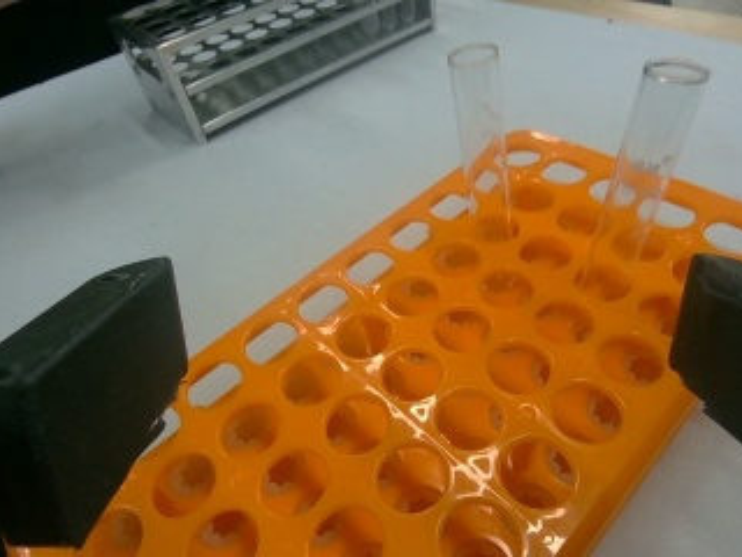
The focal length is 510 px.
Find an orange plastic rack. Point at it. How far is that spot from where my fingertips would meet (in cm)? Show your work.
Where the fingertips would meet: at (431, 307), depth ≈ 11.2 cm
Orange plastic rack: at (448, 416), depth ≈ 14.5 cm
Forward = object depth − fingertip depth = 14.5 − 11.2 = 3.3 cm
Right of the fingertips ≈ 0.8 cm
Down from the fingertips ≈ 3.3 cm
Total distance = √(forward² + right² + down²) = √(3.3² + 0.8² + 3.3²) = 4.7 cm
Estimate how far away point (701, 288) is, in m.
0.080
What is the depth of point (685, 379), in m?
0.085
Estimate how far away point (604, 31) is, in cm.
41.0
